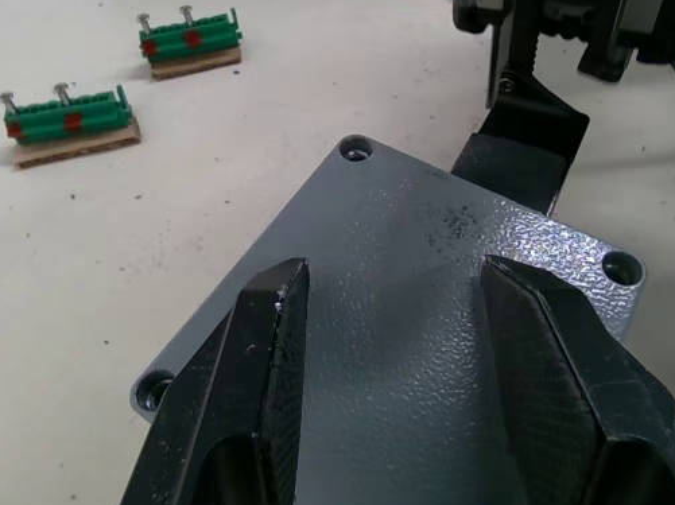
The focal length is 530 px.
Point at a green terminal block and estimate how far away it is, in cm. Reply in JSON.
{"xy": [69, 117], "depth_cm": 21.6}
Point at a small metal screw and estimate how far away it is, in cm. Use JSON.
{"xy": [7, 97], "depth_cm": 20.6}
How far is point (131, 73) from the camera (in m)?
0.259
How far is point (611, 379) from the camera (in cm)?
6.3
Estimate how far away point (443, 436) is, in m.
0.090
